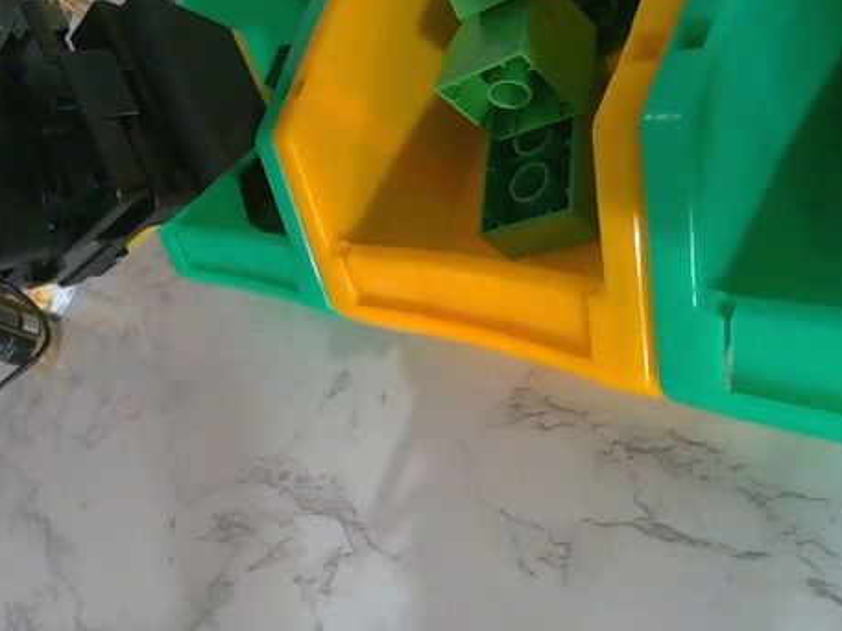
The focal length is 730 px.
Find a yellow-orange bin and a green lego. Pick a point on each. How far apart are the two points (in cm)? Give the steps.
Yellow-orange bin: at (383, 163), depth ≈ 24.4 cm
Green lego: at (519, 63), depth ≈ 19.9 cm
Offset in the image plane ≈ 3.8 cm
Depth offset = 24.4 - 19.9 = 4.5 cm
Distance = sqrt(offset in the image plane^2 + depth offset^2) = sqrt(3.8^2 + 4.5^2) = 5.9 cm
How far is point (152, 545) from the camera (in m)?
0.352
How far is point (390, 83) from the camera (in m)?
0.241
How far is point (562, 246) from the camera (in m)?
0.219
